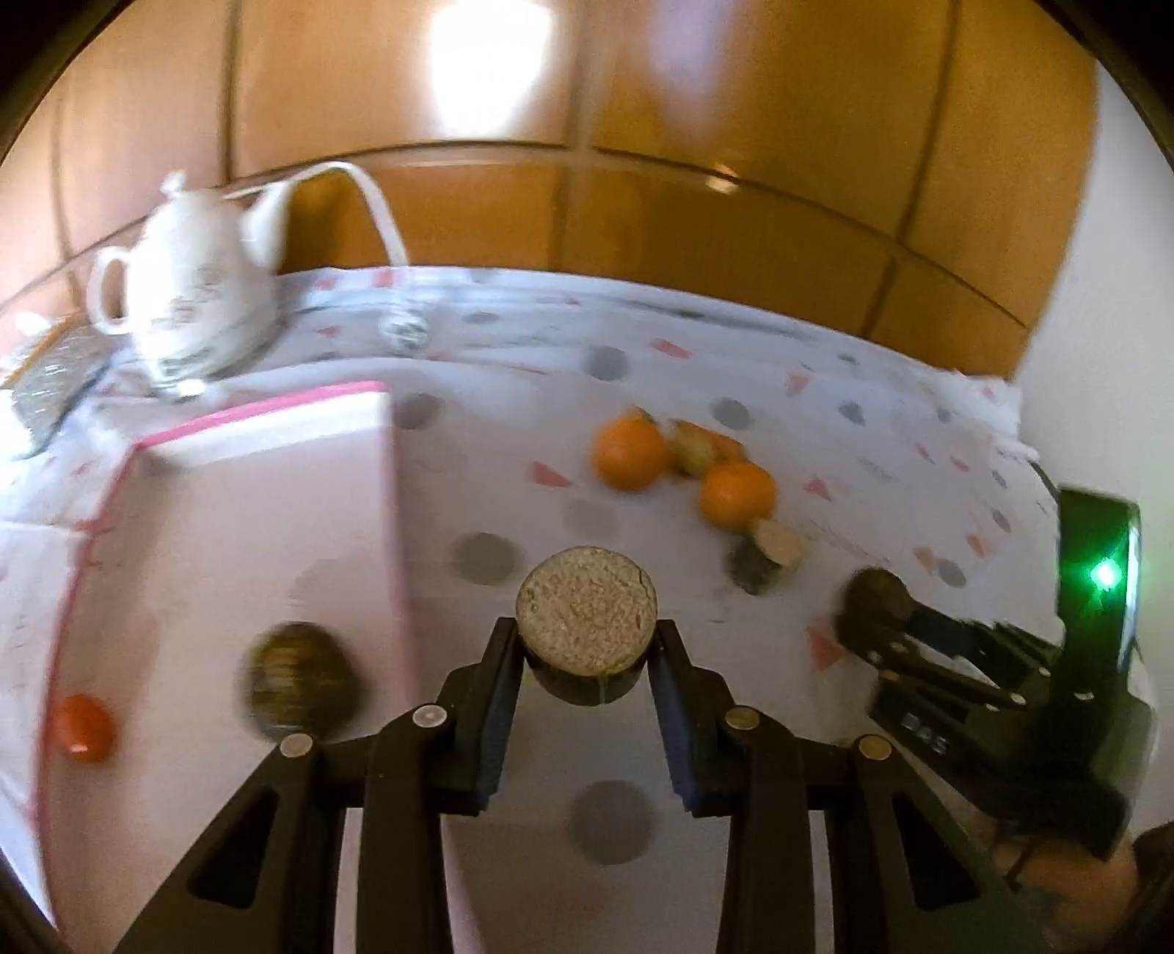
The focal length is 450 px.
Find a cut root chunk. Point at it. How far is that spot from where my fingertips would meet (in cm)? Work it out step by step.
Where the fingertips would meet: pixel (582, 627), depth ≈ 13.1 cm
Cut root chunk: pixel (587, 613), depth ≈ 10.4 cm
Ahead = object depth − fingertip depth = 10.4 − 13.1 = -2.7 cm
Right of the fingertips ≈ 0.1 cm
Down from the fingertips ≈ -1.1 cm
Straight-line distance = √(ahead² + right² + down²) = √((-2.7)² + 0.1² + (-1.1)²) = 2.9 cm
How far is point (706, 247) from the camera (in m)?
0.40
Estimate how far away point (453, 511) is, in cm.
21.2
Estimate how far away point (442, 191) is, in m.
0.34
